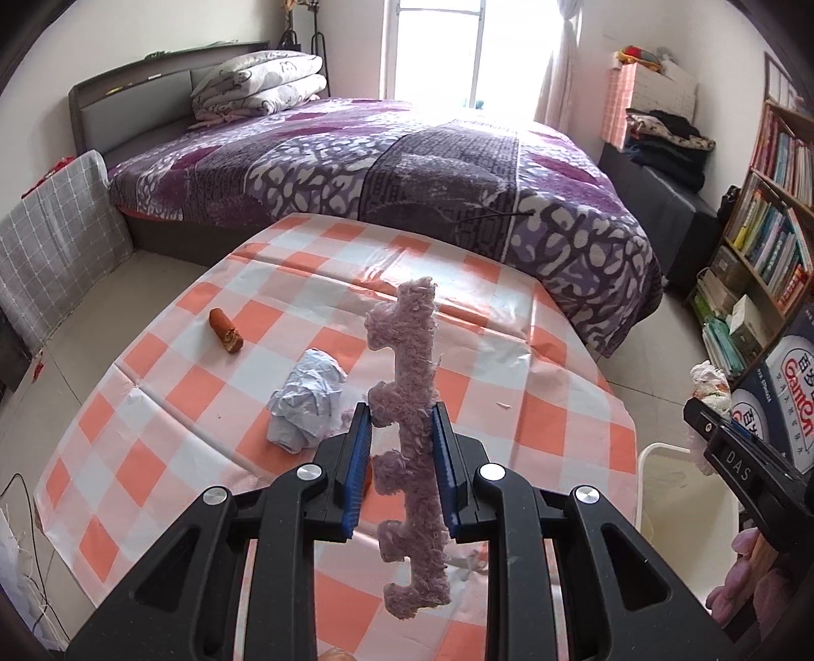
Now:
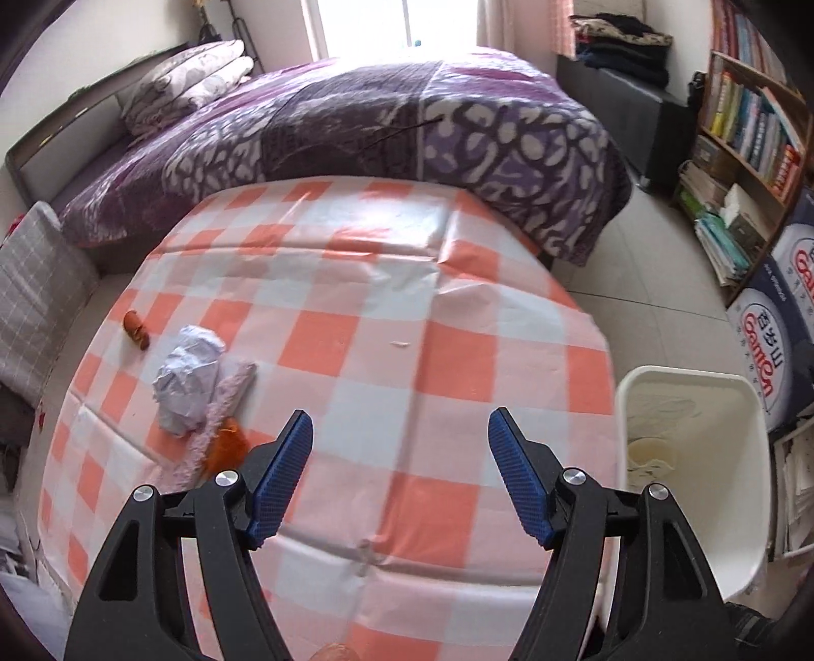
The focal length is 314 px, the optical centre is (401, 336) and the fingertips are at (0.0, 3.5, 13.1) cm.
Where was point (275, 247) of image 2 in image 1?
[390, 296]
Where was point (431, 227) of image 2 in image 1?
[522, 313]
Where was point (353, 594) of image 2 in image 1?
[456, 595]
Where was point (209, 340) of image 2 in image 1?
[337, 369]
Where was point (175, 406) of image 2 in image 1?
[307, 424]
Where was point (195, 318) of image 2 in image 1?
[301, 339]
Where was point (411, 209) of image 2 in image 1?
[504, 292]
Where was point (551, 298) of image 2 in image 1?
[599, 386]
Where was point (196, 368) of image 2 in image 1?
[329, 393]
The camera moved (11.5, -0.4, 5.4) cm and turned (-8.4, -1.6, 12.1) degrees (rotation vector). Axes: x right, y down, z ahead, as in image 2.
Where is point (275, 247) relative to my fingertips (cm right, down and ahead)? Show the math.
Match in image 1: (390, 296)
Lens distortion: too large to triangulate
Depth by eye ~ 30.6 cm
Right of the camera ~ -13.3 cm
Down from the camera ~ -9.5 cm
Offset = (right, down, depth) - fingertips = (-13.3, -9.5, 30.6) - (0.0, 3.5, 13.1) = (-13.3, -13.0, 17.5) cm
Would closing now pinch that exact spot? no
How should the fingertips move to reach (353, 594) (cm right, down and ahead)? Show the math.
Match in image 1: (456, 595)
Lens distortion: too large to triangulate
Depth by eye ~ 14.3 cm
Right of the camera ~ -2.9 cm
Down from the camera ~ 15.8 cm
Offset = (right, down, depth) - fingertips = (-2.9, 15.8, 14.3) - (0.0, 3.5, 13.1) = (-2.9, 12.3, 1.2) cm
Would closing now pinch that exact spot? no
